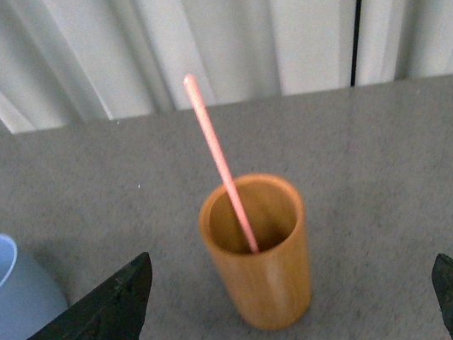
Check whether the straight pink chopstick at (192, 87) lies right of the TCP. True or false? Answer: false
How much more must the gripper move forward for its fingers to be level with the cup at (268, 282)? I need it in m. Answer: 0.110 m
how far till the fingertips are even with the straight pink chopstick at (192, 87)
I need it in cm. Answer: 17.9 cm
